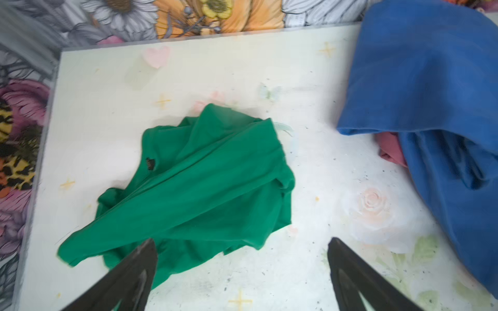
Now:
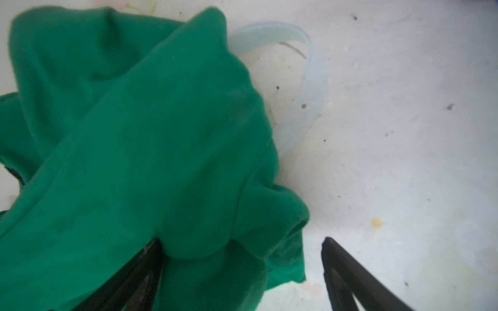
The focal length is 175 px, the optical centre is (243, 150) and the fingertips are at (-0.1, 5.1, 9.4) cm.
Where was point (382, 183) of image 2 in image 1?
[318, 184]
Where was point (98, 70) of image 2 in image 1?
[224, 126]
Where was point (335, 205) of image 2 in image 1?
[302, 190]
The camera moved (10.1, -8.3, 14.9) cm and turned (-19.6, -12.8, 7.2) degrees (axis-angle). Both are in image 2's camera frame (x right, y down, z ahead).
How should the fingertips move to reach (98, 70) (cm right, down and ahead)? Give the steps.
Match in image 1: (224, 126)
Lens distortion: small
Without the rotation = (224, 126) rotated by (19.6, 12.8, -7.2) degrees = (256, 60)
Parallax in x = 256 - 98 = 158 px
Pixels from centre = 256 - 243 = 13 px
Depth = (focal length · move right - pixels from centre · move ahead) / parallax = (175 · 10.1 - 13 · 14.9) / 158 = (1767.5 - 193.7) / 158 = 1573.8 / 158 = 10.0 cm
Right of the camera ≈ -8.3 cm
Down from the camera ≈ -4.3 cm
From the fingertips = (right, down, depth) - fingertips = (-8.3, -4.3, 10.0) - (-0.1, 5.1, 9.4) = (-8.2, -9.4, 0.6) cm
Between the fingers? no
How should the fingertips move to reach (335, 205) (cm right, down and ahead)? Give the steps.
Match in image 1: (302, 190)
Lens distortion: small
Without the rotation = (302, 190) rotated by (19.6, 12.8, -7.2) degrees = (350, 119)
Parallax in y = 119 - 205 = -86 px
Pixels from centre = 119 - 150 = -31 px
Depth = (focal length · move down - pixels from centre · move ahead) / parallax = (175 · (-8.3) - (-31) · 14.9) / (-86) = (-1452.5 - (-461.9)) / (-86) = -990.6 / (-86) = 11.5 cm
Right of the camera ≈ 6.1 cm
Down from the camera ≈ 3.4 cm
From the fingertips = (right, down, depth) - fingertips = (6.1, 3.4, 11.5) - (-0.1, 5.1, 9.4) = (6.2, -1.7, 2.1) cm
Between the fingers? no
